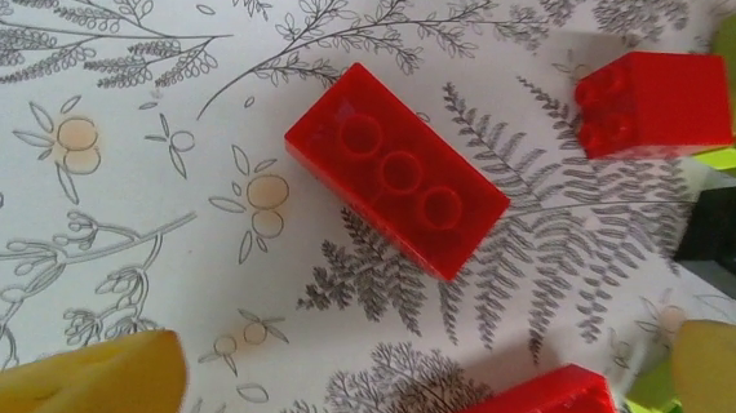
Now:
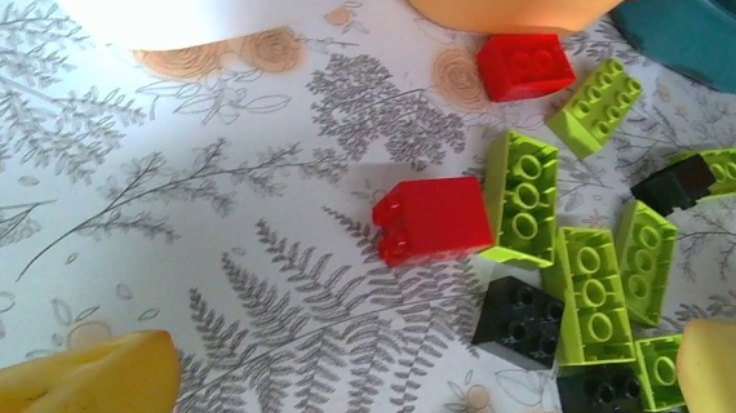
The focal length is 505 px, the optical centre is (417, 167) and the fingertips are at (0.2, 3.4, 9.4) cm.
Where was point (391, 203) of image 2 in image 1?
[615, 78]
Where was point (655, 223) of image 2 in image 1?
out of view
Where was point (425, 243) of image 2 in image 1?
[655, 131]
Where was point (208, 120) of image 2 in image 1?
out of view
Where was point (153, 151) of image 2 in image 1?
out of view
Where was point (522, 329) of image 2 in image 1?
out of view
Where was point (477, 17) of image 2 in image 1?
out of view
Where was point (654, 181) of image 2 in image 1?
out of view
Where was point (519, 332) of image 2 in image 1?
out of view
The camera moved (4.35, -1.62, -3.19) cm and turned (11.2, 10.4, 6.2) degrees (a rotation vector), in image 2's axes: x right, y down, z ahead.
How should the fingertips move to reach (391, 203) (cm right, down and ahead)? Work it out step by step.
Same point in image 1: (615, 78)
Lens distortion: small
Without the rotation = (615, 78) rotated by (-11.2, -10.4, -6.2) degrees = (508, 165)
Disparity in x = 508 - 391 = 117 px
Pixels from centre = 508 - 417 = 91 px
Depth = (focal length · move right - pixels from centre · move ahead) / disparity = (505 · 4.35 - 91 · (-3.19)) / 117 = (2196.75 - (-290.29)) / 117 = 2487.04 / 117 = 21.3 cm
Right of the camera = (x - centre x) · depth / focal length = (391 - 417) · 21.3 / 505 = -1.1 cm
Down from the camera = (y - centre y) · depth / focal length = (203 - 167) · 21.3 / 505 = 1.5 cm
From the fingertips = (right, down, depth) - fingertips = (-1.1, 1.5, 21.3) - (0.2, 3.4, 9.4) = (-1.3, -1.9, 11.9) cm
Would closing now pinch that exact spot? no
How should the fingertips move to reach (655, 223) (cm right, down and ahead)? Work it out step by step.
Same point in image 1: out of view, so can't triangulate
Depth by eye ≈ 29.1 cm
Right of the camera = (x - centre x) · depth / focal length = (655 - 417) · 29.1 / 505 = 13.7 cm
Down from the camera = (y - centre y) · depth / focal length = (223 - 167) · 29.1 / 505 = 3.2 cm
From the fingertips = (right, down, depth) - fingertips = (13.7, 3.2, 29.1) - (0.2, 3.4, 9.4) = (13.5, -0.2, 19.7) cm
Would closing now pinch that exact spot? no
